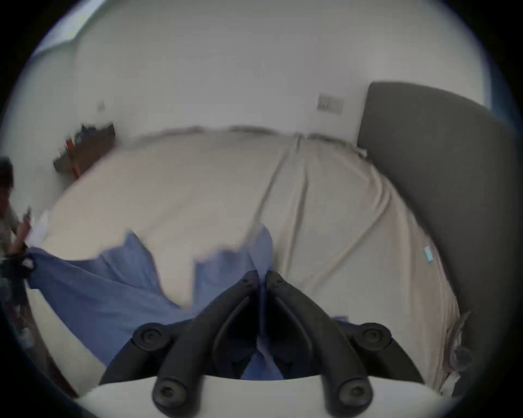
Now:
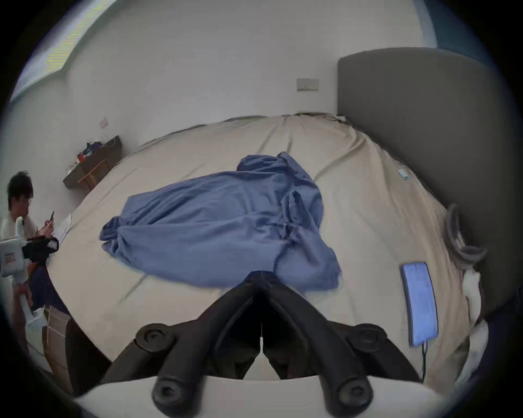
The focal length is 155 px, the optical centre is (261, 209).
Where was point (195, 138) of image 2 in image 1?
[187, 147]
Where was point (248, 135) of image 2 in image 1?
[251, 160]
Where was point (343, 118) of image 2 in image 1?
[364, 153]
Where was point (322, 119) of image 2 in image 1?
[341, 150]
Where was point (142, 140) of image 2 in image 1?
[135, 131]
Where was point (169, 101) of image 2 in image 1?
[168, 96]
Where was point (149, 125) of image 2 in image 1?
[144, 118]
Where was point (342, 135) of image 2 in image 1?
[366, 181]
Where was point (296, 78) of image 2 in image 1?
[318, 95]
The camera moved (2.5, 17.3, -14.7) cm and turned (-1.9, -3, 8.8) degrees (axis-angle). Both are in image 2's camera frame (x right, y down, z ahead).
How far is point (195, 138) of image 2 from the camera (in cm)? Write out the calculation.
Same point in image 1: (187, 147)
Lens distortion: too large to triangulate
Depth ≈ 89.7 cm
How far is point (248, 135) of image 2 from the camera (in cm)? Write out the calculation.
Same point in image 1: (251, 160)
Lens distortion: too large to triangulate
Depth ≈ 75.4 cm
